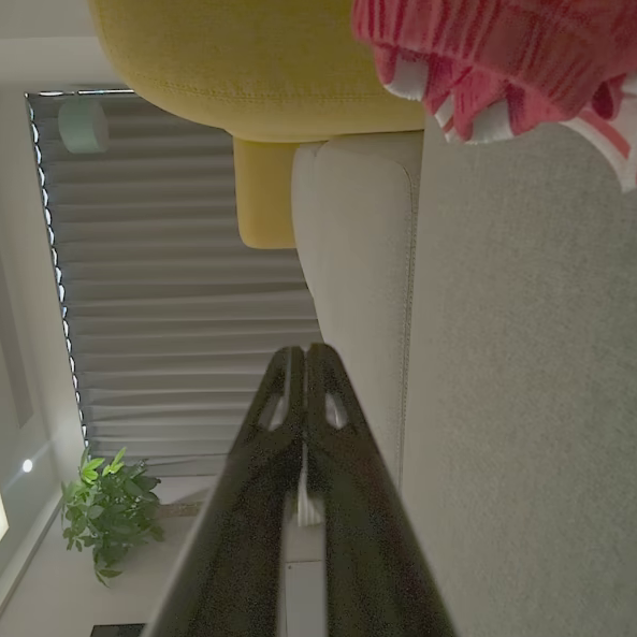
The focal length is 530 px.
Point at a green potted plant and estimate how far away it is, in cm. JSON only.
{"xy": [109, 507], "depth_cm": 353.4}
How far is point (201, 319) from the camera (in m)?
4.09
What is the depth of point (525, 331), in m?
0.23
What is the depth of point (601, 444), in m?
0.18
